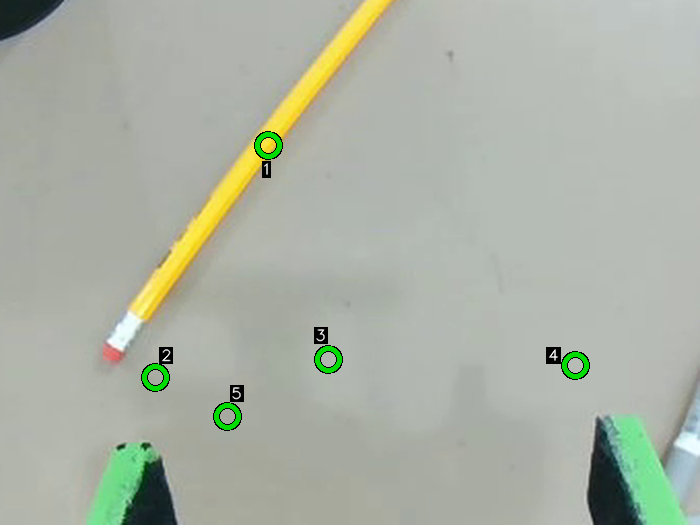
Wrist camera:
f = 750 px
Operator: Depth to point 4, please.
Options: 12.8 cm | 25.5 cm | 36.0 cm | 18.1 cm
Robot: 25.5 cm
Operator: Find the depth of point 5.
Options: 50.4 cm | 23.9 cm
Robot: 23.9 cm
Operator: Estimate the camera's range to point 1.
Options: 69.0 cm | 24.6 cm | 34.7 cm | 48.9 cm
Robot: 24.6 cm
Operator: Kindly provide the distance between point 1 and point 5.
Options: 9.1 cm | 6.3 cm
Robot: 9.1 cm
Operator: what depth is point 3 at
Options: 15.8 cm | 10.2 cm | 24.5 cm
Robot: 24.5 cm
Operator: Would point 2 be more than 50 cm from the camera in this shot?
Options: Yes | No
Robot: No
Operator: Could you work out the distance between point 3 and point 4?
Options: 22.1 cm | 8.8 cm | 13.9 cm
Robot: 8.8 cm
